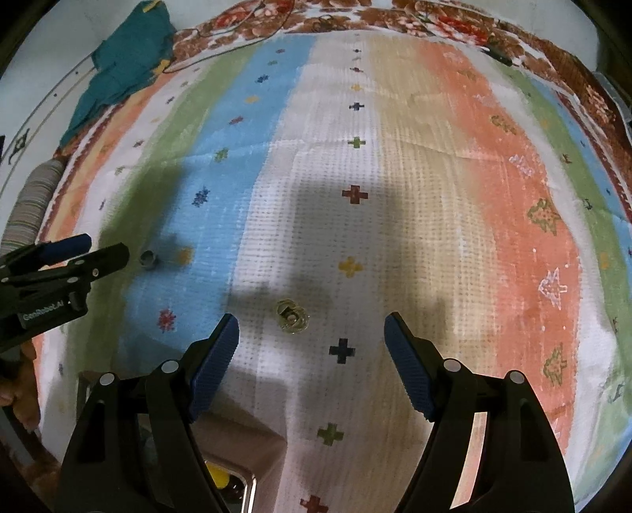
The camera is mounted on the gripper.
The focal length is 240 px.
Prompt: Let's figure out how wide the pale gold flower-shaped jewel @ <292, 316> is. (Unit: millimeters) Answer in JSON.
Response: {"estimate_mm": 21}

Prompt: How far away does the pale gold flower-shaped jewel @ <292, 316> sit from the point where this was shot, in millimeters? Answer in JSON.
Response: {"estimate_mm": 157}

